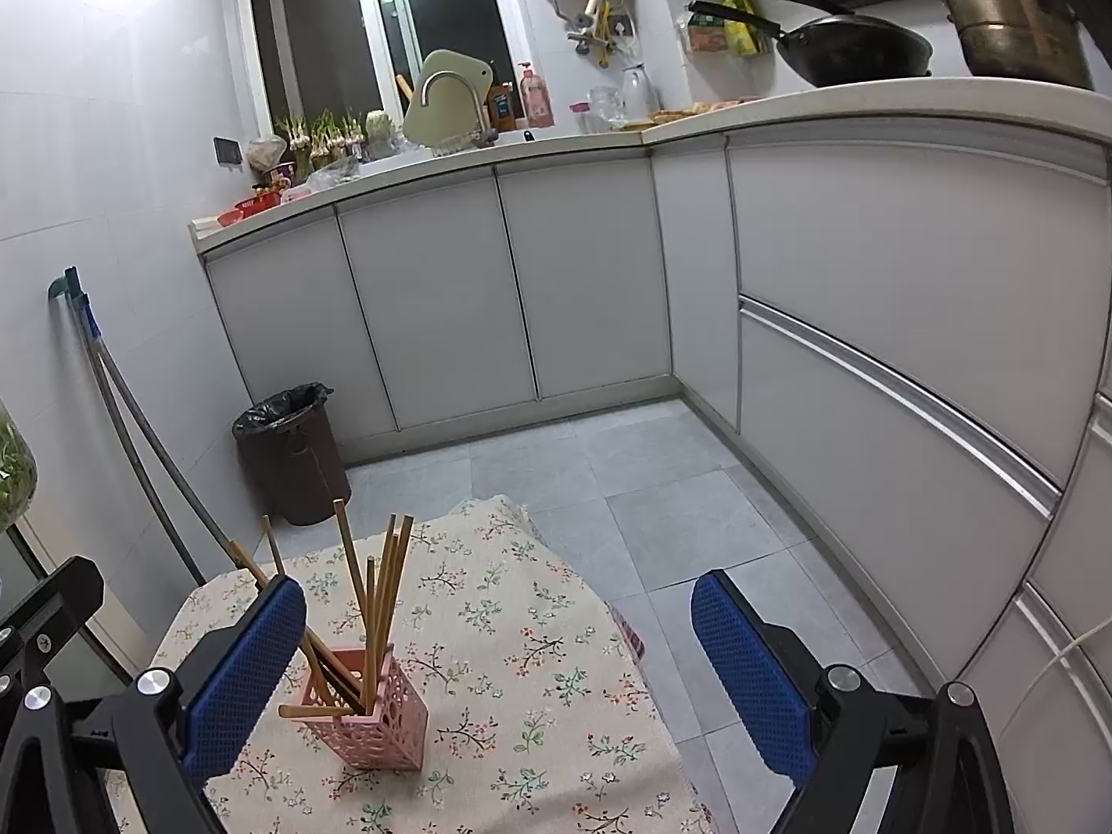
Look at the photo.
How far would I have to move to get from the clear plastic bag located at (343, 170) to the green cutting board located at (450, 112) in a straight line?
They're about 42.1 cm apart.
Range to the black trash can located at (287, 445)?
Its depth is about 106.4 cm.
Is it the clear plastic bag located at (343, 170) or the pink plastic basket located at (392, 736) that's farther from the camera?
The clear plastic bag, by depth.
